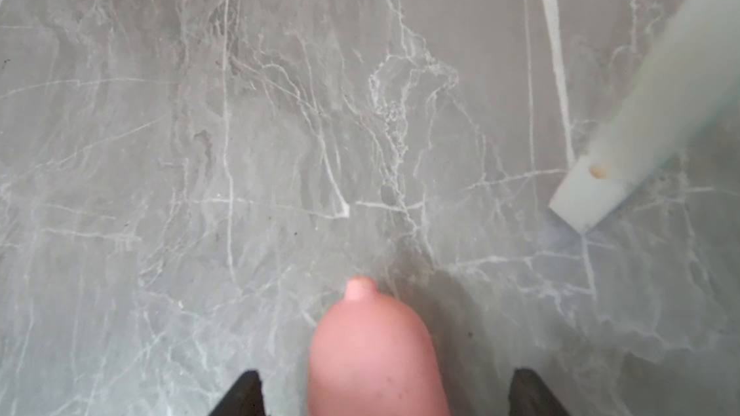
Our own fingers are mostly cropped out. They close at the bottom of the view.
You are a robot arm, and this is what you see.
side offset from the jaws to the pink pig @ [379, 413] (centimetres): 0.2 to the left
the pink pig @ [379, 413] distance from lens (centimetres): 8.7
